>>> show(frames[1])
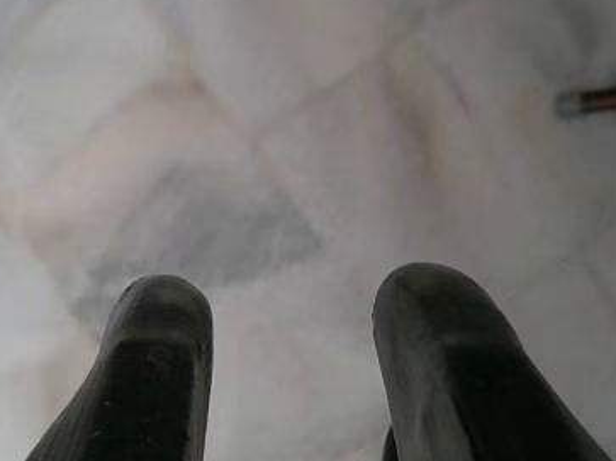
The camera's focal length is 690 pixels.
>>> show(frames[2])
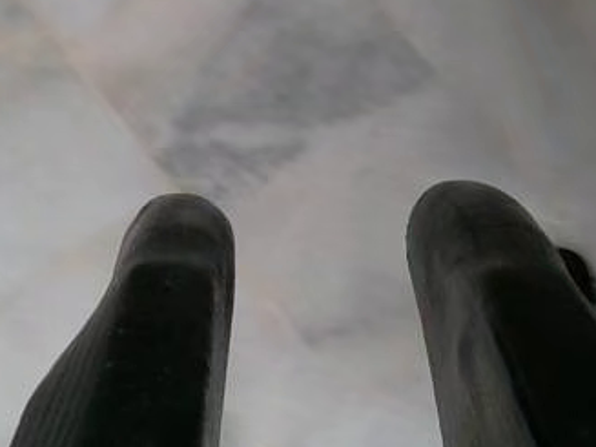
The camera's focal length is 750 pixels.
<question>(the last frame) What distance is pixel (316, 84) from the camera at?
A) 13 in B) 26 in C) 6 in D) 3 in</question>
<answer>B)</answer>
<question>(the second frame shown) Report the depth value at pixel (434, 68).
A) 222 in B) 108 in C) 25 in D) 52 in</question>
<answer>C)</answer>
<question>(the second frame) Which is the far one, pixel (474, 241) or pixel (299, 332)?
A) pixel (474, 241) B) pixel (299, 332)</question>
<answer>B)</answer>
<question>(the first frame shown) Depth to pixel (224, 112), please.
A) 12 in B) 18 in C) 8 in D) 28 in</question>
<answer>D)</answer>
